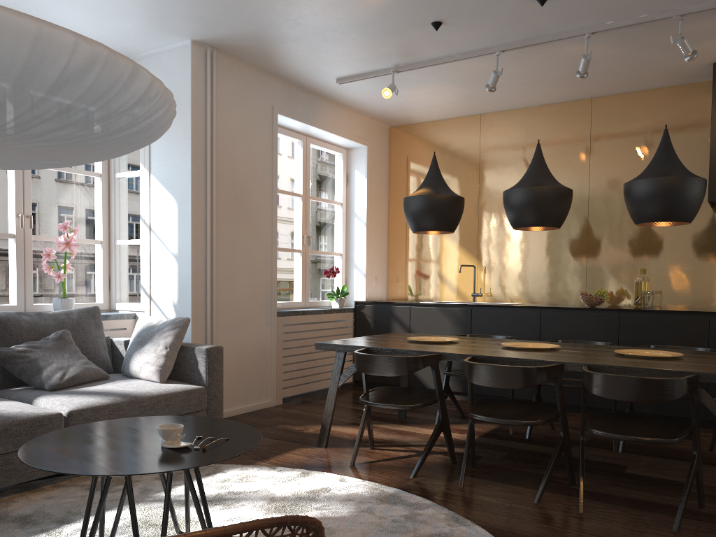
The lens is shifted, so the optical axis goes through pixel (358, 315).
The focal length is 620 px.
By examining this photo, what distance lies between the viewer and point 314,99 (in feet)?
18.6

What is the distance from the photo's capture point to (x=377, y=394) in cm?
374

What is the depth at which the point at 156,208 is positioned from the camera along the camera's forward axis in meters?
4.69

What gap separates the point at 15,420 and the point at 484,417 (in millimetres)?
2274

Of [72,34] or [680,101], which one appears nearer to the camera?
[72,34]

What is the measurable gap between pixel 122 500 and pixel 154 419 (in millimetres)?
355

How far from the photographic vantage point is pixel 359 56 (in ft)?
15.5

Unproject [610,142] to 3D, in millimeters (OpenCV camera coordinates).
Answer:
(2278, -1561, 5589)

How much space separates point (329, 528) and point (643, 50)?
13.3 ft

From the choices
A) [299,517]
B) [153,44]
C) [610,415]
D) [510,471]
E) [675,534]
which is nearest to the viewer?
[299,517]

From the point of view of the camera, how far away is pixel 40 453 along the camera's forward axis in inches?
83.0

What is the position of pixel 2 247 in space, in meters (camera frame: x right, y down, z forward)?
(-26.94, -5.09, 46.85)

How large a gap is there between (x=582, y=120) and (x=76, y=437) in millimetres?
5131

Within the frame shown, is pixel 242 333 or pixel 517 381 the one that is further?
pixel 242 333

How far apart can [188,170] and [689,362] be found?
11.4 feet

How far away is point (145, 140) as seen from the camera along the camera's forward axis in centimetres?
203

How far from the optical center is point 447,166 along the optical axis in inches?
254

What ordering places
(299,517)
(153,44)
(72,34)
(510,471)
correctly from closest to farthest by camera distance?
(299,517), (72,34), (510,471), (153,44)

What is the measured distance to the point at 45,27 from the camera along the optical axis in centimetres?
138

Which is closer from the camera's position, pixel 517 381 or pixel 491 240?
pixel 517 381

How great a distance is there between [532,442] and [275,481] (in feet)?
6.14

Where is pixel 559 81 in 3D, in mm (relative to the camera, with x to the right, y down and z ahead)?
(1697, -1972, 5220)

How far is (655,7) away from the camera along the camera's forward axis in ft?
12.5
